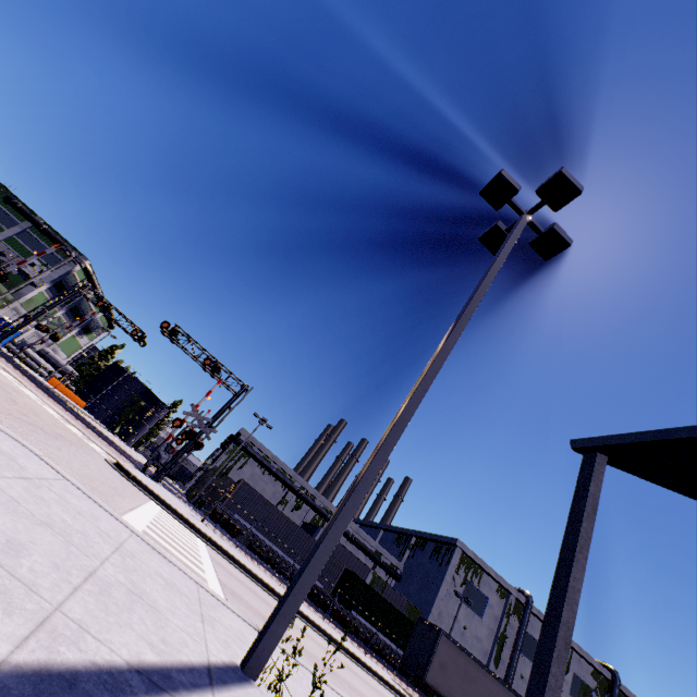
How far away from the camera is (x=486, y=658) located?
4228 cm

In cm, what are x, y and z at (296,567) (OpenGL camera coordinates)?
(-445, -1888, -2998)

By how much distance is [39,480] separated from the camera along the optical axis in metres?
4.11

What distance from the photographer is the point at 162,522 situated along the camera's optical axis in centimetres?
1123

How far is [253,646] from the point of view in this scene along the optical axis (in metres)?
3.57

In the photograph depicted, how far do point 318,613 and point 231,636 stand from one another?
2698cm

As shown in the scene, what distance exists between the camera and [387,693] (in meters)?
15.0

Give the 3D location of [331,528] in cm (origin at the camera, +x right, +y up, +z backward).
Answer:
(-20, -215, -416)

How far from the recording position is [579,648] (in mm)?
46875

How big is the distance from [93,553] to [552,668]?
5554mm

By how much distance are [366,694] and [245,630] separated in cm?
846

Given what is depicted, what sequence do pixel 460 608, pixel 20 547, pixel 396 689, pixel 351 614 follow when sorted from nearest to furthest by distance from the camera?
pixel 20 547, pixel 396 689, pixel 351 614, pixel 460 608

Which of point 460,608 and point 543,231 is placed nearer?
point 543,231

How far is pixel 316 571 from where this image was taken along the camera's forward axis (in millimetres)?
3945

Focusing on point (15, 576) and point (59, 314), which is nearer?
point (15, 576)

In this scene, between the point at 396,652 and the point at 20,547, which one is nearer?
the point at 20,547

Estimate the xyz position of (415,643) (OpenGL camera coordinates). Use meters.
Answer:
(4.32, -19.02, -22.50)

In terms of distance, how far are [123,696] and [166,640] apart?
1123 mm

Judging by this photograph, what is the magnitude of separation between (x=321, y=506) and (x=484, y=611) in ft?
79.5

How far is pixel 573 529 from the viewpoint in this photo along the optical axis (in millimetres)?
5477

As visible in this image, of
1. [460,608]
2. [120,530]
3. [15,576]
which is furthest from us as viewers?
[460,608]

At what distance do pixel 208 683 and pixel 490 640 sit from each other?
56.0 metres

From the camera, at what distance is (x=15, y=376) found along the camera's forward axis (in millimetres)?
20594
